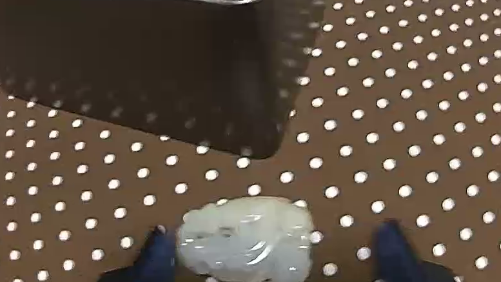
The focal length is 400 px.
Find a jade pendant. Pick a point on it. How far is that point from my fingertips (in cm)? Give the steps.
Where the fingertips would meet: pixel (273, 247), depth ≈ 12.9 cm
Jade pendant: pixel (246, 248), depth ≈ 11.8 cm
Forward = object depth - fingertip depth = 11.8 - 12.9 = -1.1 cm
Right of the fingertips ≈ -0.8 cm
Down from the fingertips ≈ -0.3 cm
Straight-line distance = √(forward² + right² + down²) = √((-1.1)² + (-0.8)² + (-0.3)²) = 1.4 cm
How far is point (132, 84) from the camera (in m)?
0.13
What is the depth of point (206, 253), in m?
0.12
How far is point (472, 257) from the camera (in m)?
0.12
